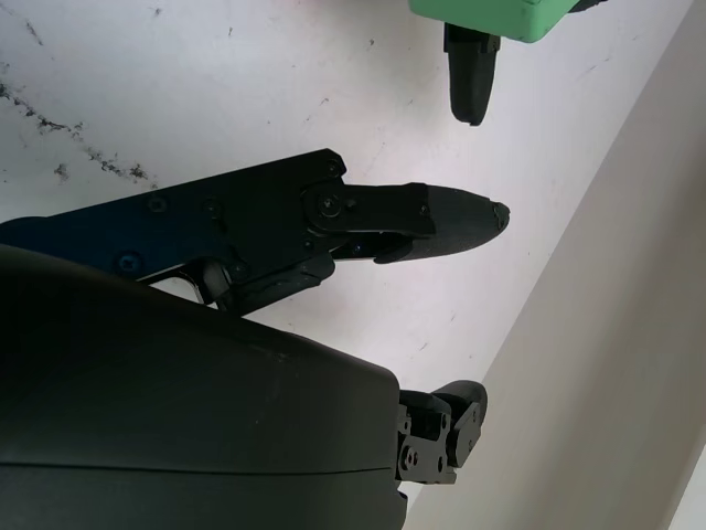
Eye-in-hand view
Q1. The surface at (514, 313) is how far from the camera in centimetres? A rough figure will do. Reply in plain English.
A1. The camera depth at the surface at (514, 313) is 63 centimetres.

Q2. How far is the surface at (29, 27) located from the surface at (659, 66) in centimetres? A rough figure will do. Reply in plain English.
A2. In the real scene, the surface at (29, 27) and the surface at (659, 66) are separated by 87 centimetres, point to point.

Q3. I'd like the distance from the camera to the surface at (398, 40). In centimetres, please. A rough figure will do. Reply in plain English.
A3. Looking through the camera, the surface at (398, 40) is about 27 centimetres away.

Q4. What is the distance between the camera and the surface at (671, 434) in centimetres? A rough figure will do. Reply in plain English.
A4. The distance from the camera to the surface at (671, 434) is 59 centimetres.

